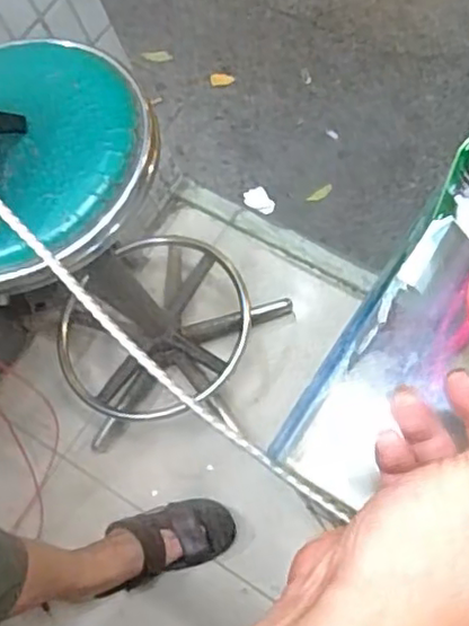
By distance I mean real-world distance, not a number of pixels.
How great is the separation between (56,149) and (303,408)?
1.597ft

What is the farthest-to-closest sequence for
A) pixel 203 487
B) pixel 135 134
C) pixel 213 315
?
pixel 213 315 → pixel 203 487 → pixel 135 134

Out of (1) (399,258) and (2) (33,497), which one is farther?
(2) (33,497)

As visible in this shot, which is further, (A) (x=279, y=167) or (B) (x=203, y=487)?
(A) (x=279, y=167)

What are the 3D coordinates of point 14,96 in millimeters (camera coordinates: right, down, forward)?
(-232, -231, 758)

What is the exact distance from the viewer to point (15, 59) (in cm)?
79.1

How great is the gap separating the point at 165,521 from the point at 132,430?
204mm

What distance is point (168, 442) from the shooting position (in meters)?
1.30

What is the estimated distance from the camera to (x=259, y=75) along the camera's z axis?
175.1 cm

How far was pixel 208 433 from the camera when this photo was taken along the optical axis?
1282 millimetres

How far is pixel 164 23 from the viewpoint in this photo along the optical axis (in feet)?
6.24

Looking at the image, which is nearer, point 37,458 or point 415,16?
point 37,458

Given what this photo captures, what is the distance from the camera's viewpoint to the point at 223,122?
1684 millimetres

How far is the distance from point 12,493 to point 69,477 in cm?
11.5

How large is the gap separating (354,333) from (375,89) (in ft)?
4.76

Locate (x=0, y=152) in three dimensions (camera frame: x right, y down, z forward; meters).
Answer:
(-0.241, -0.167, 0.742)

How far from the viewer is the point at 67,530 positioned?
1262 millimetres

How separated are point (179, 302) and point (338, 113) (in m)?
0.71

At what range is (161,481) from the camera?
1260mm

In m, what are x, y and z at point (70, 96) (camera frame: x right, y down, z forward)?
(-0.173, -0.232, 0.756)

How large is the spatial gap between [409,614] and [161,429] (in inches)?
44.60

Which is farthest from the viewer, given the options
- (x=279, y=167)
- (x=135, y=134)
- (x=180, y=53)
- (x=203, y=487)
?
(x=180, y=53)

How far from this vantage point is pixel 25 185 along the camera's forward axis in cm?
71.8
